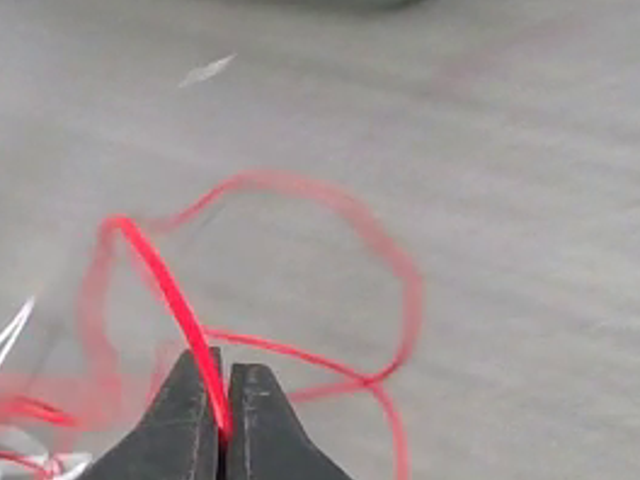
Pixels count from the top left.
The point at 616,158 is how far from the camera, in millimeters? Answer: 376mm
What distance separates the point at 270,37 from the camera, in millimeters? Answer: 450mm
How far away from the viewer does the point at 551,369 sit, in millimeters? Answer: 345mm
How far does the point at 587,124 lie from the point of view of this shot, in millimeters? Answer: 386mm
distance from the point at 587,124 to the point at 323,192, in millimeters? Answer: 109mm
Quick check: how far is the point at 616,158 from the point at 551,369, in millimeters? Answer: 89mm
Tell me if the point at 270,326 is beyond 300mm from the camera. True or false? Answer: true
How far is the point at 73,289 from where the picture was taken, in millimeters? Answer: 415mm
